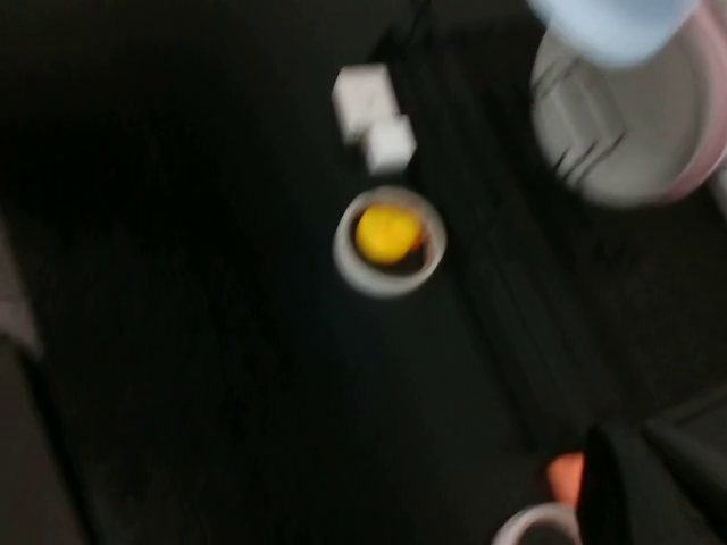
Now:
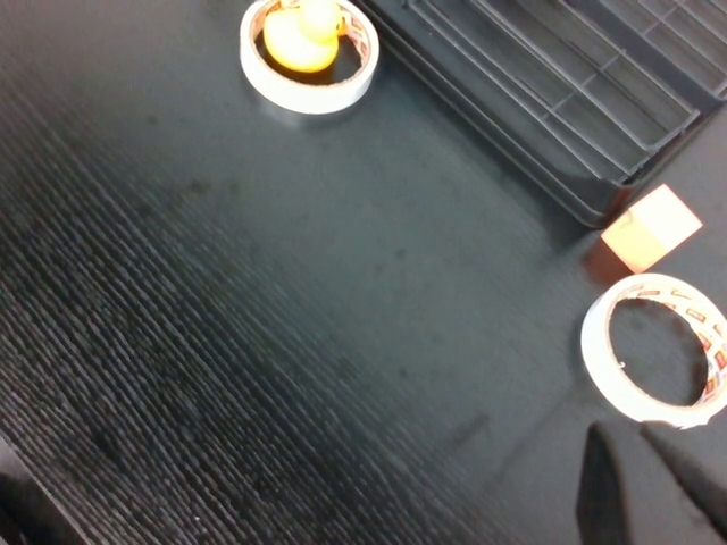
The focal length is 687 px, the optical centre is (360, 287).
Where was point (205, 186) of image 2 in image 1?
[273, 324]
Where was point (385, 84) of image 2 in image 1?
[437, 287]
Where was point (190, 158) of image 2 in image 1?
[272, 299]
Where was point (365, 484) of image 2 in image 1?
out of view
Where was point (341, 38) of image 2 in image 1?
[421, 238]
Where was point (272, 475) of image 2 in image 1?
out of view
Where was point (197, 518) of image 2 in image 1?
out of view
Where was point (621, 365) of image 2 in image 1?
out of view
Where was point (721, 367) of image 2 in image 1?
out of view
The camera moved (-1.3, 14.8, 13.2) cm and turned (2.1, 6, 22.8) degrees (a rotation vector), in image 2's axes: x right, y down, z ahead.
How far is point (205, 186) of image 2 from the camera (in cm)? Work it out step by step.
In image 1: (273, 324)
Lens distortion: small
Corrected for the turn = (273, 324) rotated by (-2.1, -6, -22.8) degrees = (227, 395)
Shift in y = 395 - 186 = 209 px
Pixels from centre = 395 - 287 = 108 px
Depth = (focal length * move down - pixels from centre * move ahead) / shift = (687 * 14.8 - 108 * 13.2) / 209 = (10167.6 - 1425.6) / 209 = 8742 / 209 = 41.8 cm
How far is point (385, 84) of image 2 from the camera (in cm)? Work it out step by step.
In image 1: (437, 287)
Lens distortion: small
Corrected for the turn = (437, 287) rotated by (-2.1, -6, -22.8) degrees = (366, 296)
Shift in y = 296 - 84 = 212 px
Pixels from centre = 296 - 287 = 9 px
Depth = (focal length * move down - pixels from centre * move ahead) / shift = (687 * 14.8 - 9 * 13.2) / 212 = (10167.6 - 118.8) / 212 = 10048.8 / 212 = 47.4 cm
